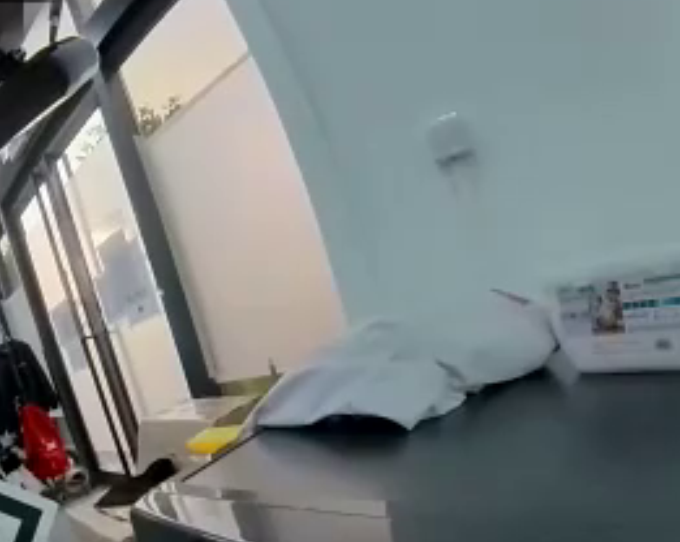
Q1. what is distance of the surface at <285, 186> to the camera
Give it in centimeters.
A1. Approximately 152.1 centimeters.

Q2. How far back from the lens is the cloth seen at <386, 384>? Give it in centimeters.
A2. Maybe 34.8 centimeters.

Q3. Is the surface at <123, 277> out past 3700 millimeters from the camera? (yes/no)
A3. No

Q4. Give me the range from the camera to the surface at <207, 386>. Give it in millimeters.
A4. Estimated at 1737 millimeters.

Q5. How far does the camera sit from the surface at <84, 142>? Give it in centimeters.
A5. Maybe 199.1 centimeters.

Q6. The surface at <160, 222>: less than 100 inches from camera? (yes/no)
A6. Yes

